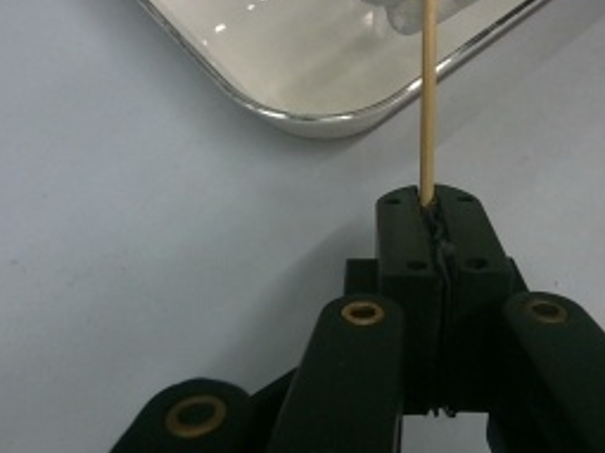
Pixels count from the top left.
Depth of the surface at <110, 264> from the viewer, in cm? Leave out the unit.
13.0
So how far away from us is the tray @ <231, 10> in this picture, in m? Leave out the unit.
0.157
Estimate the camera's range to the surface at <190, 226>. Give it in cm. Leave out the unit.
13.2
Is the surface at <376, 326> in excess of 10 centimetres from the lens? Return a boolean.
false
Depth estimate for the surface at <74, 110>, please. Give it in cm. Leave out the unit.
15.0
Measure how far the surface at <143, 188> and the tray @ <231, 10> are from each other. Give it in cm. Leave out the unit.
6.1
